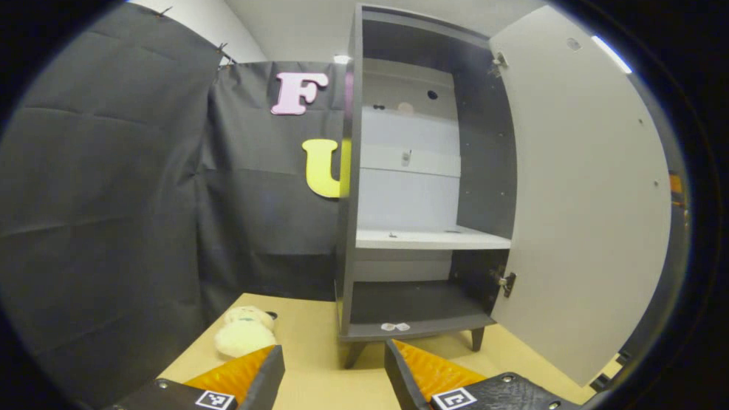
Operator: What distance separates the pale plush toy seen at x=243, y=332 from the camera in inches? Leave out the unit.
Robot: 15.0
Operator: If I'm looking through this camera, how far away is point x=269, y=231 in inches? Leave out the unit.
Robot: 36.0
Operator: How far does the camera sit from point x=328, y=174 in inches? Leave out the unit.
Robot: 41.8
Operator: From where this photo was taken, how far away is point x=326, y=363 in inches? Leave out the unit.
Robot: 16.5
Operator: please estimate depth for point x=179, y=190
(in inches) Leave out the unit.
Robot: 30.7
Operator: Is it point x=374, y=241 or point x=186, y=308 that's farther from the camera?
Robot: point x=186, y=308
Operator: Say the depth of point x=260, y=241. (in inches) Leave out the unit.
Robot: 35.5
